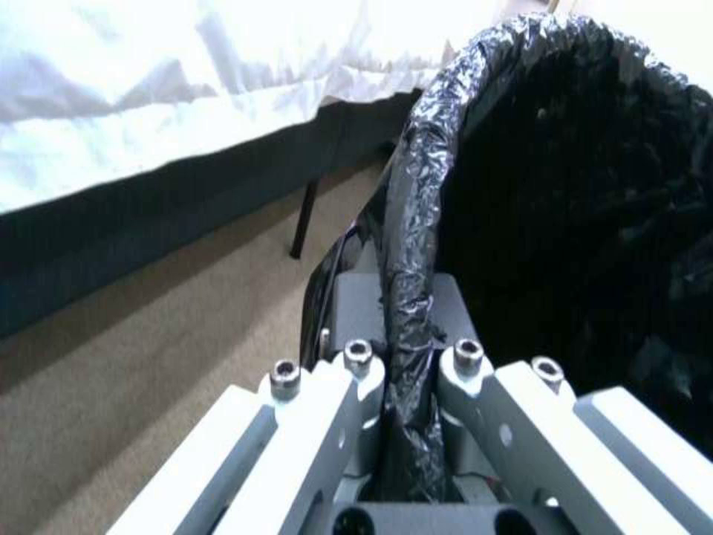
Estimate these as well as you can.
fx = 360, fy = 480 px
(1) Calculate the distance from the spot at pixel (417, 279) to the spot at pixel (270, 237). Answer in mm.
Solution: ~819 mm
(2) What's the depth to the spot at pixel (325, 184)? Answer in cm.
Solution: ~120.7 cm
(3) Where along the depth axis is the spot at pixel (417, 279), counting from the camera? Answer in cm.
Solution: ~9.8 cm
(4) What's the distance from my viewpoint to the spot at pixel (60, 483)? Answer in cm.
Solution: ~40.9 cm
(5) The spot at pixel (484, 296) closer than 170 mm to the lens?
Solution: No
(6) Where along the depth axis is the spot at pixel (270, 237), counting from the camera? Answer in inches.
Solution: ~34.8 in
